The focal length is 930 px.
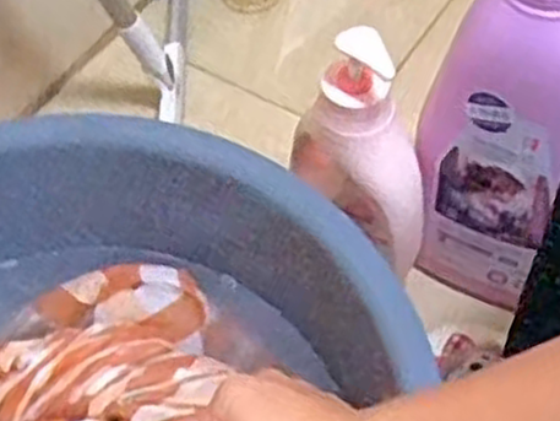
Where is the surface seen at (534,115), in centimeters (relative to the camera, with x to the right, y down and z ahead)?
(17.3, -6.4, 63.1)

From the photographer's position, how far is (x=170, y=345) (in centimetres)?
67.9

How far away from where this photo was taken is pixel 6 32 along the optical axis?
87.2 centimetres

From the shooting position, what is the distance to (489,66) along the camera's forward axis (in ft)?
2.034

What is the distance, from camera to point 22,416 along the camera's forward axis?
25.65 inches

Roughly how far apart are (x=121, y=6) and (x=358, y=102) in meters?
0.273

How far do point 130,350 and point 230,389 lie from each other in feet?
0.646

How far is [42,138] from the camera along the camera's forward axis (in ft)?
2.257

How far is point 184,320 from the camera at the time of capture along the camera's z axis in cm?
70.6

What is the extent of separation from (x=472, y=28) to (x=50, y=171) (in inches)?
12.77

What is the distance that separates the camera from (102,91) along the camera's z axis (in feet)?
3.074

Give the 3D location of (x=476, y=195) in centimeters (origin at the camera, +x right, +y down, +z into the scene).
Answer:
(14.6, -1.2, 69.8)

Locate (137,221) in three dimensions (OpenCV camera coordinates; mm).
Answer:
(-108, 8, 715)

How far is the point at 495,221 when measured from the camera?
27.88 inches

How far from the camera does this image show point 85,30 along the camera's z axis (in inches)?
37.67
